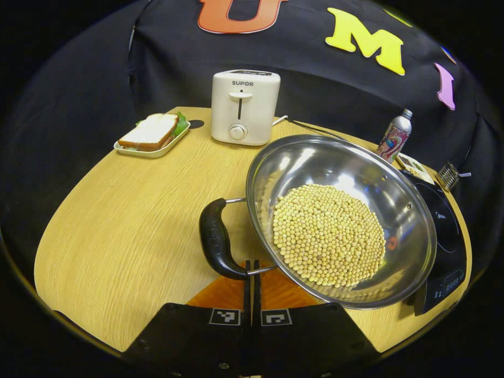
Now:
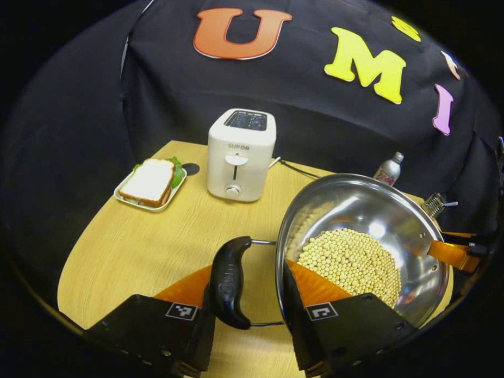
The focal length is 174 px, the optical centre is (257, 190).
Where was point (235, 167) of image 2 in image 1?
[240, 104]
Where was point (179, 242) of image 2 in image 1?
[174, 183]
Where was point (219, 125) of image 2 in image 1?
[224, 73]
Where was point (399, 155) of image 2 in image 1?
[408, 111]
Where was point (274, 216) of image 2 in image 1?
hidden
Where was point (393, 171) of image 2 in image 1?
[404, 126]
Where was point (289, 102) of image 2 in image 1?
[293, 68]
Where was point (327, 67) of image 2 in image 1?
[327, 39]
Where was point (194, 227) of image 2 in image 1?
[194, 169]
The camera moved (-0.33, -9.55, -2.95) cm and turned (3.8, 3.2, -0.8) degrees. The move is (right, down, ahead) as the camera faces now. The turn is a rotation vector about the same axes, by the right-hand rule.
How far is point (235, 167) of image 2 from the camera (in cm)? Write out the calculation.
Same point in image 1: (240, 104)
Lens distortion: too large to triangulate
Estimated depth ≈ 28.6 cm
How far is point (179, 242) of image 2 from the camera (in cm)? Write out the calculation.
Same point in image 1: (174, 183)
Lens distortion: too large to triangulate
Estimated depth ≈ 25.2 cm
